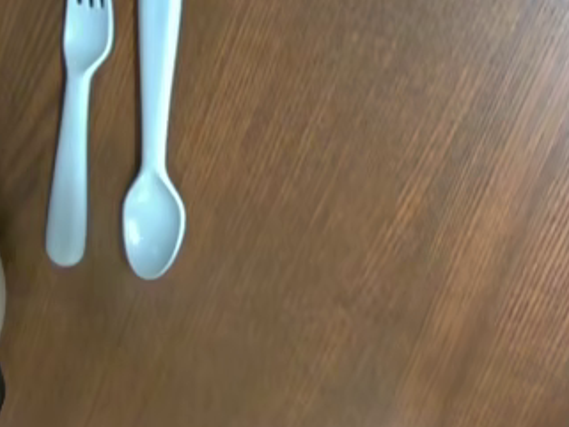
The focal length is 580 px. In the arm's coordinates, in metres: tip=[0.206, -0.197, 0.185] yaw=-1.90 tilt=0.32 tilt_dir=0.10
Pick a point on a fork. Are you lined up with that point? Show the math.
Fork: at (87, 41)
Where the gripper would land: (332, 169)
Offset right in the picture ≈ -0.124 m
Offset up in the picture ≈ 0.063 m
Picture right, in the arm's axes = (cos(yaw), sin(yaw)) = (cos(-1.90), sin(-1.90)) = (-0.323, -0.946)
Picture up, in the arm's axes = (-sin(yaw), cos(yaw)) = (0.946, -0.323)
Move = offset right × picture right + offset up × picture up = -0.124 × (-0.323, -0.946) + 0.063 × (0.946, -0.323) = (0.100, 0.097) m
Target = tip + move = (0.206, -0.197) + (0.100, 0.097) = (0.306, -0.100) m
Distance to move = √(0.100² + 0.097²) = 0.139 m
Lined up (within 0.02 m)? 0.139 ≥ 0.02, so no
